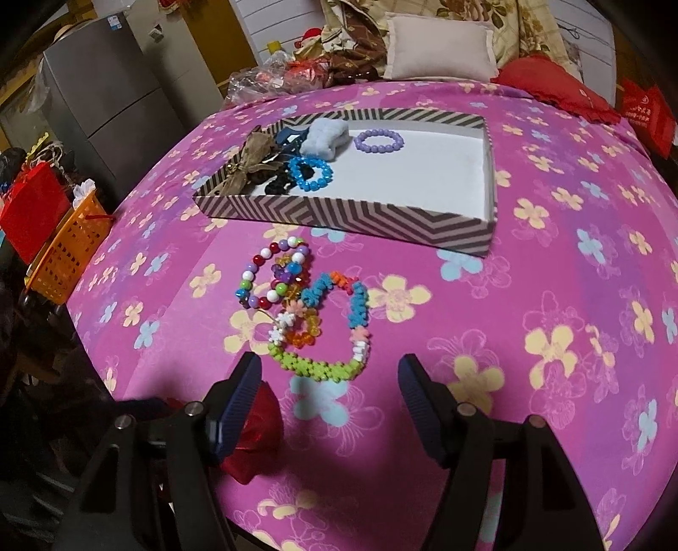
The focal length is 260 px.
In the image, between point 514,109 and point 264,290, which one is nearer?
point 264,290

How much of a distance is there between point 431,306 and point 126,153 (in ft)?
4.919

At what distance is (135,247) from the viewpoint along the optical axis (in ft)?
1.168

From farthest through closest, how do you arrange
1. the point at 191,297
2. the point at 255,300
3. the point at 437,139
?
the point at 437,139 → the point at 191,297 → the point at 255,300

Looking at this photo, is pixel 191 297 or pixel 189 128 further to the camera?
pixel 189 128

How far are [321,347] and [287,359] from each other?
2.4 centimetres

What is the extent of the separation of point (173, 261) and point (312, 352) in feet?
0.758

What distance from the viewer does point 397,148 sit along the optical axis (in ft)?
0.913

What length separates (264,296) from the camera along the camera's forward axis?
207 millimetres

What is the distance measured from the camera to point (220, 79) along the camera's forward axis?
1043mm

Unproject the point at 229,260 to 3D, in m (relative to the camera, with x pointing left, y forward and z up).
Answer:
(0.099, 0.249, 0.031)

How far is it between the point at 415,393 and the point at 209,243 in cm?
26.9

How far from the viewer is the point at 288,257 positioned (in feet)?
0.707

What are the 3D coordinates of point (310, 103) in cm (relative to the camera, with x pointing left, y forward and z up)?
(4.1, 53.6, 47.7)

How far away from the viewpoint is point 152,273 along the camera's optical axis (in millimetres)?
286

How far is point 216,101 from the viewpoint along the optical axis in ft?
3.962

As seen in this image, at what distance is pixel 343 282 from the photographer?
0.183 m
